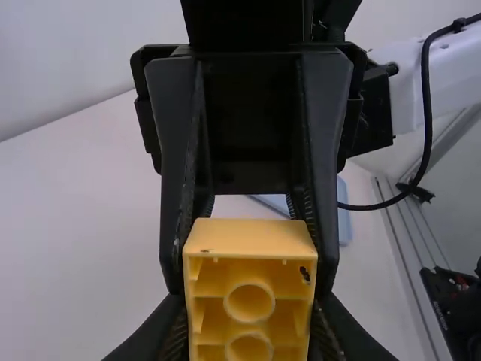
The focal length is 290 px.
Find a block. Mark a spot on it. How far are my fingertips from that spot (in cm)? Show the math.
Where the fingertips would meet: at (248, 289), depth ≈ 9.5 cm
Block: at (249, 268), depth ≈ 6.9 cm
Ahead = object depth - fingertip depth = 6.9 - 9.5 = -2.6 cm
Right of the fingertips ≈ 0.0 cm
Down from the fingertips ≈ -1.4 cm
Straight-line distance = sqrt(ahead^2 + right^2 + down^2) = sqrt((-2.6)^2 + 0.0^2 + (-1.4)^2) = 3.0 cm
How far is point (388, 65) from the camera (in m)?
0.20
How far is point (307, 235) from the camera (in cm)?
7.8
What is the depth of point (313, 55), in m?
0.10
